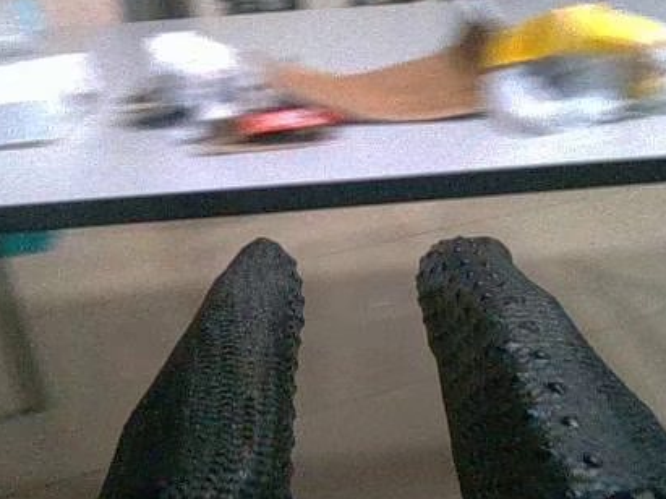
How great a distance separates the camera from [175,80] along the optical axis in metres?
0.458

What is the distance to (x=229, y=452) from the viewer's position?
0.060 meters

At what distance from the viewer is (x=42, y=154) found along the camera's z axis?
1.470 ft

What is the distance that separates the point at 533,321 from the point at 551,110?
0.410 m

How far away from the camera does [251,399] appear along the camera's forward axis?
0.066m

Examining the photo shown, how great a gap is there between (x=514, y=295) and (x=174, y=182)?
34.1 centimetres

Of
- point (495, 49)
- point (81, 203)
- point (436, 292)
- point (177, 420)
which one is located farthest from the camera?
point (495, 49)

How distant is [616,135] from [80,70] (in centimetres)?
42.5

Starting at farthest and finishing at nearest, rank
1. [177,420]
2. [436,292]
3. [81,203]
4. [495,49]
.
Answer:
[495,49] > [81,203] > [436,292] > [177,420]

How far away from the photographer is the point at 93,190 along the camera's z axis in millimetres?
390

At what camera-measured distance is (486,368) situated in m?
0.070

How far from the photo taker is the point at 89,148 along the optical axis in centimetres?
45.6

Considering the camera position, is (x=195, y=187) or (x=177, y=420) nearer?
(x=177, y=420)

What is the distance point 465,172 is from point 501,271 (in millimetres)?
319

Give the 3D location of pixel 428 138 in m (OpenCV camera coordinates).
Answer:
(0.064, -0.075, 0.443)

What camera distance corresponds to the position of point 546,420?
62 mm

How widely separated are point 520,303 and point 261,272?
1.21 inches

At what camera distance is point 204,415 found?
0.206ft

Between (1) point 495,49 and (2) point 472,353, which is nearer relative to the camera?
(2) point 472,353

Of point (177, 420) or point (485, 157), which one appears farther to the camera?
point (485, 157)

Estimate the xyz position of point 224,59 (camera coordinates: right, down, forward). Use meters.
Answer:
(-0.086, -0.150, 0.507)

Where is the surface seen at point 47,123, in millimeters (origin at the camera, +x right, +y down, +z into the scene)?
(-210, -92, 469)

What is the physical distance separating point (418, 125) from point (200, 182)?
16.6 cm
